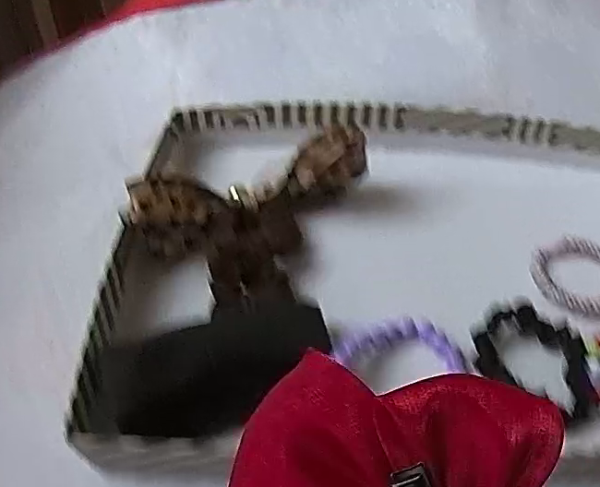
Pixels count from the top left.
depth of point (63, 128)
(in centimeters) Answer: Approximately 40.7cm.
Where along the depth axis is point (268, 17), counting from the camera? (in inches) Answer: Approximately 16.5in.
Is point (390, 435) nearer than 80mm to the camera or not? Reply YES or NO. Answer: NO.
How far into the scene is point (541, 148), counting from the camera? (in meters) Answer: Approximately 0.353m.
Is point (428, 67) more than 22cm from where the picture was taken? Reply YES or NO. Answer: YES.
